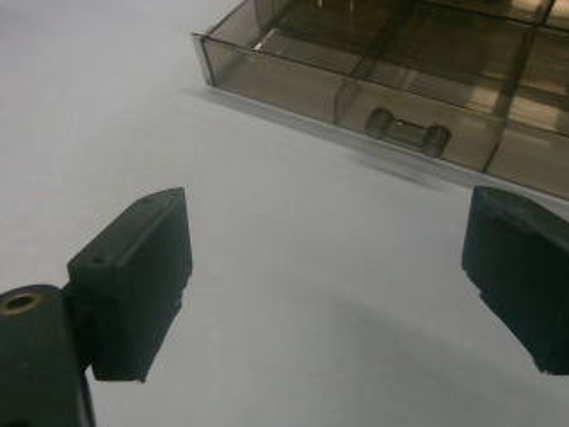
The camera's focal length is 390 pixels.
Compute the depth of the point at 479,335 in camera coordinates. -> 133 mm
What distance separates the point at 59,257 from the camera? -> 164 mm
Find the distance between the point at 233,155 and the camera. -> 189 mm
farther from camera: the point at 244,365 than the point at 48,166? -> No
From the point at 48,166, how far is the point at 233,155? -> 92 mm
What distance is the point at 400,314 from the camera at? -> 139 mm
